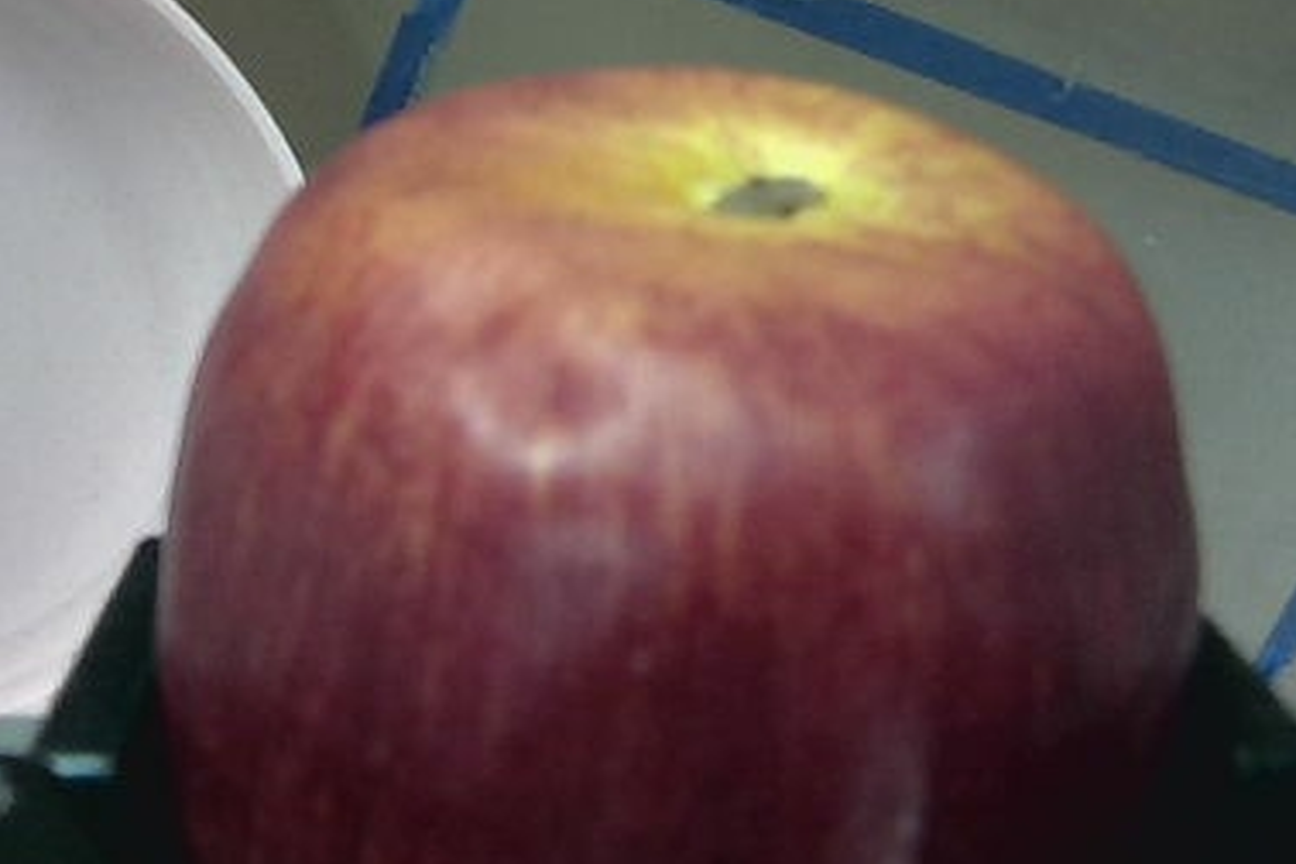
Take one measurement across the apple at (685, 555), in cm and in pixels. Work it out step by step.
True size: about 7.7 cm
Opposite edges: (166, 555), (1194, 555)
Size in the image = 1194 - 166 = 1028 px
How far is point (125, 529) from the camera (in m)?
0.325
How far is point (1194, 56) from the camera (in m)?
0.330
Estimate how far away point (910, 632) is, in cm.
9.8
